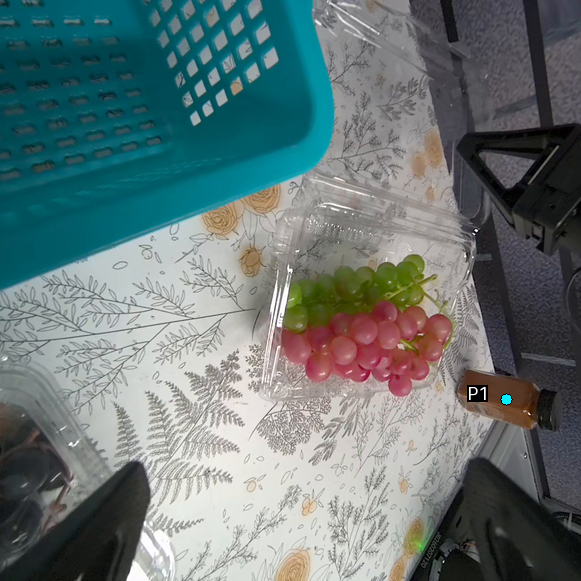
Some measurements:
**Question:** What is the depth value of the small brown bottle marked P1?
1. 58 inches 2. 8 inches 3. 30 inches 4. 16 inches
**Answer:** 4. 16 inches

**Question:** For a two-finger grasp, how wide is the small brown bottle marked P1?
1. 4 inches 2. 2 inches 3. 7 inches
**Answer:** 2. 2 inches

